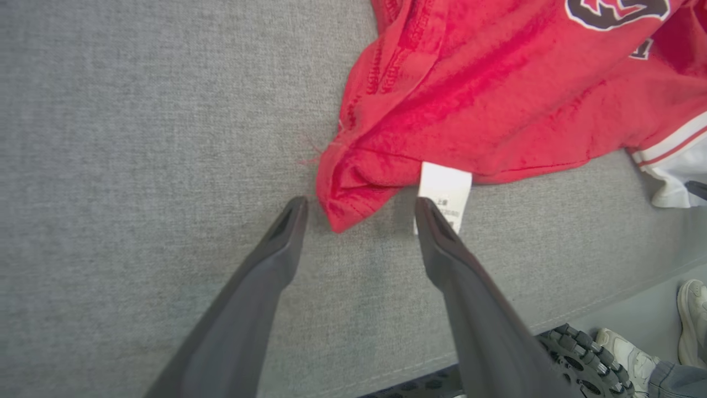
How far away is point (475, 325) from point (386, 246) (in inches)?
2.58

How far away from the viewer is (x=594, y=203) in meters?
0.187

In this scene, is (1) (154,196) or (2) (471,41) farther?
(2) (471,41)

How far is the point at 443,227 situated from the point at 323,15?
0.118m

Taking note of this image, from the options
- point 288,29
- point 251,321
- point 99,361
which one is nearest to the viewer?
point 251,321

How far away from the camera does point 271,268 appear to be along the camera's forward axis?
74 millimetres

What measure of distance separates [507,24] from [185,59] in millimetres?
154

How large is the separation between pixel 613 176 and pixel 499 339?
0.217 m

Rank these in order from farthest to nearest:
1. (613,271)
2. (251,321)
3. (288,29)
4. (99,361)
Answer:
(613,271) → (288,29) → (99,361) → (251,321)

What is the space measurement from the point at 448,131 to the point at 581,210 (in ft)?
0.421

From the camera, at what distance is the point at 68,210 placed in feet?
0.291

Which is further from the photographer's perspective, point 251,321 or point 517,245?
point 517,245

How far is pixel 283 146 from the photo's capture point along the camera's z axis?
0.117 meters

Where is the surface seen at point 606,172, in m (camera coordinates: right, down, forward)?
(0.184, -0.015, 0.194)

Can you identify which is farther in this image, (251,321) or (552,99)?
(552,99)

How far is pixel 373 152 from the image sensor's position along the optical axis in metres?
0.120

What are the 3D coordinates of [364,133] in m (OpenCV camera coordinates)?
(0.004, -0.025, 0.113)

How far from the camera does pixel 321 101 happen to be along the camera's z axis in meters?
0.126

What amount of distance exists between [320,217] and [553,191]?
153 millimetres

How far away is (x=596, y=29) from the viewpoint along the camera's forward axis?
6.12 inches

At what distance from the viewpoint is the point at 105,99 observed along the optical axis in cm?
9.7

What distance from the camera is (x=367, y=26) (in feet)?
0.462

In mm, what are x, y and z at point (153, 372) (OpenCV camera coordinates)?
(-74, 66, 94)
